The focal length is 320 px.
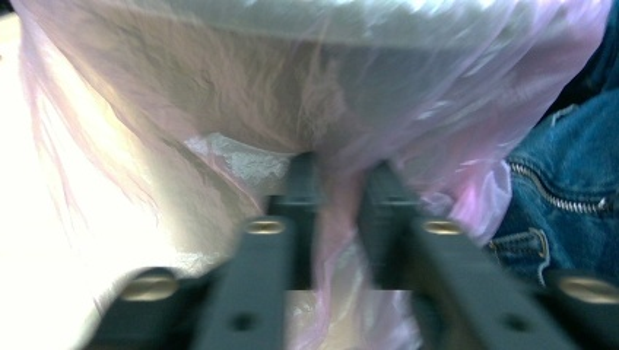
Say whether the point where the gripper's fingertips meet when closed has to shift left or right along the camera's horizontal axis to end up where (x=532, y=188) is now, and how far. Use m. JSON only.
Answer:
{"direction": "right", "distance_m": 0.134}

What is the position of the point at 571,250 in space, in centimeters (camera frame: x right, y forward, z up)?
(16.0, 19.2, -4.6)

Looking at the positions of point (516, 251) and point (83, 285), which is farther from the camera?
point (83, 285)

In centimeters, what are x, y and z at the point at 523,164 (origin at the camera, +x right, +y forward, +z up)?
(14.4, 21.2, 0.8)

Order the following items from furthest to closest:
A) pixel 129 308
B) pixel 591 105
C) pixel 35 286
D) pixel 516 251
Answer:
pixel 591 105 → pixel 35 286 → pixel 516 251 → pixel 129 308

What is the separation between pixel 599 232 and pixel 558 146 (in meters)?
0.066

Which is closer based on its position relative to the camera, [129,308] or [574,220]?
[129,308]

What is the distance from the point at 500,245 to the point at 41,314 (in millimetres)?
288

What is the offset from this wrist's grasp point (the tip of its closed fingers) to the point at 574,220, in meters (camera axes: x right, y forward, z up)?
(0.159, 0.086, -0.022)

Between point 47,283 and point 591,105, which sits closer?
point 47,283

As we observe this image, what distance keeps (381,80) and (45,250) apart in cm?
26.3

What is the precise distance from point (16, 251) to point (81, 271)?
0.051m

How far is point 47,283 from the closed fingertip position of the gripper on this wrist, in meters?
0.218

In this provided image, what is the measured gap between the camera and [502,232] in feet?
0.641

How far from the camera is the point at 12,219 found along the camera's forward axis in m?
0.241

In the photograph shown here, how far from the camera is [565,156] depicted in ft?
0.739

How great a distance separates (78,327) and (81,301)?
0.017m

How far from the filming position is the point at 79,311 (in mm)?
200

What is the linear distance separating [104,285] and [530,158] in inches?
11.90

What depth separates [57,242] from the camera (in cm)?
23.1

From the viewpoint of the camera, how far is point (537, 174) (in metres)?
0.211

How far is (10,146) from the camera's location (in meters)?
0.295

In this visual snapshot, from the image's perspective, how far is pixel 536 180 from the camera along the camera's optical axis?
210mm

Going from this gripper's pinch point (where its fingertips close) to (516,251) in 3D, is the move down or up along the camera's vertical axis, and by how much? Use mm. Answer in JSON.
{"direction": "down", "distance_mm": 38}

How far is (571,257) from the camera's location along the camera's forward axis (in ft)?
0.622

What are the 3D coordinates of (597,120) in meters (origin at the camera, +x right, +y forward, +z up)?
(0.224, 0.245, 0.043)

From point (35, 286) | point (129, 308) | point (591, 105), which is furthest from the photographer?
point (591, 105)
